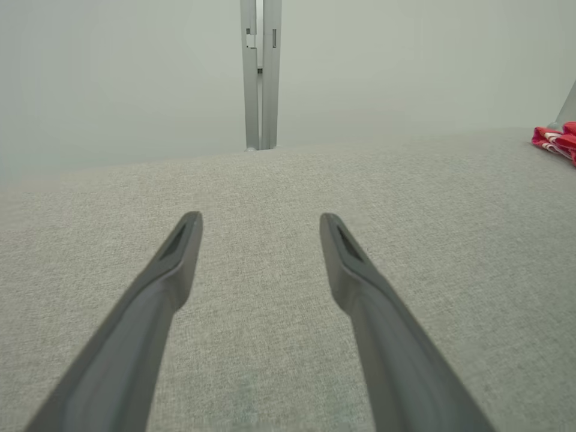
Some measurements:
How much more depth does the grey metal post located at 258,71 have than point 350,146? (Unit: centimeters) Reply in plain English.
Relative to point 350,146, the grey metal post located at 258,71 is further back by 19.7 centimetres.
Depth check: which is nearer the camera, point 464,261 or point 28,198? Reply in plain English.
The nearer to the camera, of point 464,261 and point 28,198, is point 464,261.
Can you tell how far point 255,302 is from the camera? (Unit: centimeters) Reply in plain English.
Relative to the camera, point 255,302 sits at a depth of 20.5 centimetres.
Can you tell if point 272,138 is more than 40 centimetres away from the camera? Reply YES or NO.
YES
